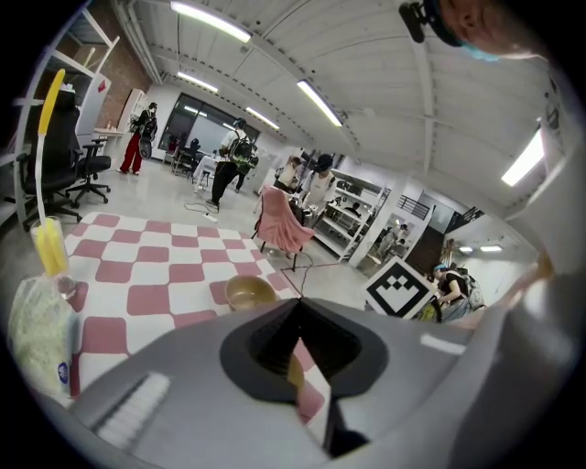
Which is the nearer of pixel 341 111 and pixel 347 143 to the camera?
pixel 341 111

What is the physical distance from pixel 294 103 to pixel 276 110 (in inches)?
34.98

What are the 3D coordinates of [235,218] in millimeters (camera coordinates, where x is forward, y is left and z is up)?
(2384, 1082, 254)

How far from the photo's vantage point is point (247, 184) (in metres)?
5.148

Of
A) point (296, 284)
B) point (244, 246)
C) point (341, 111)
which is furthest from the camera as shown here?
point (341, 111)

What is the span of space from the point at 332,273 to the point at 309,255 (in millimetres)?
534

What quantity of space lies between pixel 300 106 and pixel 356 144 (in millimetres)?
1752

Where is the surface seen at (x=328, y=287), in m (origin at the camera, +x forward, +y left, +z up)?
(1.829, -0.461, -0.769)

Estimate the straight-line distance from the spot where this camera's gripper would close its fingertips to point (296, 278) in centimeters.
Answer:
163.1

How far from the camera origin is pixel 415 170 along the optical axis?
2.405 m

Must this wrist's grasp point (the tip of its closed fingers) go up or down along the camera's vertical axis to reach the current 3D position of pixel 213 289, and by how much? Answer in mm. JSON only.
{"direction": "down", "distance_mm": 81}

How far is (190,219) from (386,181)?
16.074 ft

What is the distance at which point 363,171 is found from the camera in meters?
4.036

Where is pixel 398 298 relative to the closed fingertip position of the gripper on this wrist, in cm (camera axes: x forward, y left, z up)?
(0.7, -10.1, -1.6)

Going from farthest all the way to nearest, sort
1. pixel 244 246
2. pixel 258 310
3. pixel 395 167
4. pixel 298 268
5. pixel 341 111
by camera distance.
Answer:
1. pixel 395 167
2. pixel 341 111
3. pixel 298 268
4. pixel 244 246
5. pixel 258 310

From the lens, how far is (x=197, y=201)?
2.190 m

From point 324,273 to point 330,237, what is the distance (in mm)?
1672

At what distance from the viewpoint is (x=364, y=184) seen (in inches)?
112.80

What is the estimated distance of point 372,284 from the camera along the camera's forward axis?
14.5 centimetres

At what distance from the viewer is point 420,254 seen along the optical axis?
12.101 feet

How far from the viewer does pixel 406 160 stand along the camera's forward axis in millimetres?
2533

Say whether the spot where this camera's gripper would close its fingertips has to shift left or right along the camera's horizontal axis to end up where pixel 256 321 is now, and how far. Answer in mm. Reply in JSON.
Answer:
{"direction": "left", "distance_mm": 29}

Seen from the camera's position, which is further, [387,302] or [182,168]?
[182,168]

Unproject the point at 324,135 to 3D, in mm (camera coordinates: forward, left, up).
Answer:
(3631, -887, 2954)

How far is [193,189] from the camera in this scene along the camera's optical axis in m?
2.665

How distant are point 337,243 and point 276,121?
4256 millimetres

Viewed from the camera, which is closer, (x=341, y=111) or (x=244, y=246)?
(x=244, y=246)
